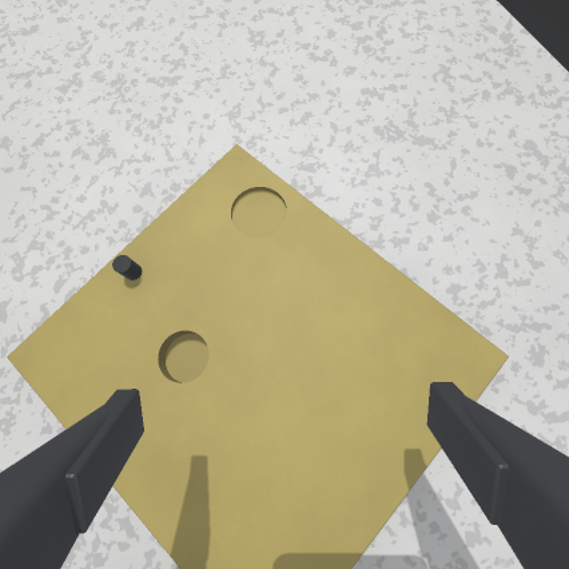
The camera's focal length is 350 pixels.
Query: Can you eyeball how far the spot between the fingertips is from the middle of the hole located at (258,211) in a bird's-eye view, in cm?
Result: 10.6
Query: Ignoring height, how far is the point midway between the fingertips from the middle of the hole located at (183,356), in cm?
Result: 6.0
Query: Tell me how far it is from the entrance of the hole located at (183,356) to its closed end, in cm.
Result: 1.1
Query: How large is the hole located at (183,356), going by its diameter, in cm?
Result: 2.7
